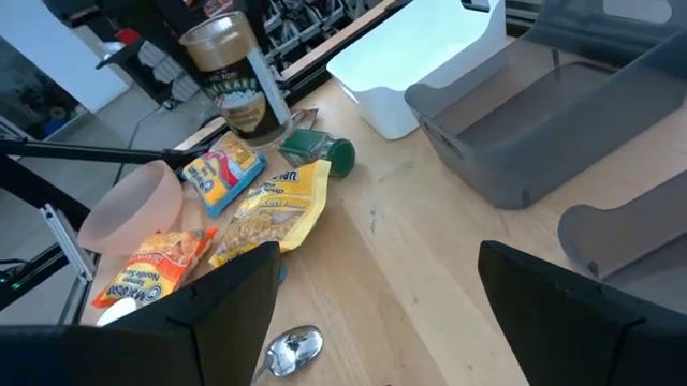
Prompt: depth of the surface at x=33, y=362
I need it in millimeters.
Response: Estimated at 35 mm.

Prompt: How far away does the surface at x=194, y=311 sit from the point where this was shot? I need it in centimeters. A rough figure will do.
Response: Close to 6 cm.

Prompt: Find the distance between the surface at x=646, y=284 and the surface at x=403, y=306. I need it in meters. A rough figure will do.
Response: My estimate is 0.16 m.

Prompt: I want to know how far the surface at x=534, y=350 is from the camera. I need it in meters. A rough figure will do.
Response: Close to 0.08 m.

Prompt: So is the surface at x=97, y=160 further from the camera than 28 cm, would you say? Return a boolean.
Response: true

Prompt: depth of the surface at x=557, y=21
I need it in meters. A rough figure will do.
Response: Close to 0.34 m.

